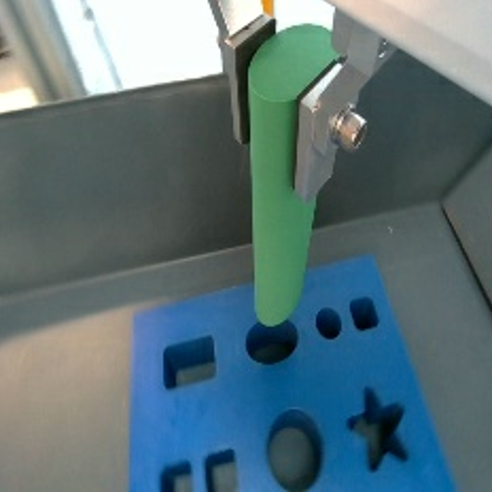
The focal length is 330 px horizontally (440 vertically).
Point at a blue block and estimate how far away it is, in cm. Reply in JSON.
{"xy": [211, 384], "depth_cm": 26.8}
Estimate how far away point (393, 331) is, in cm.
28.6
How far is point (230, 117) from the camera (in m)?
0.315
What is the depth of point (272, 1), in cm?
31.5
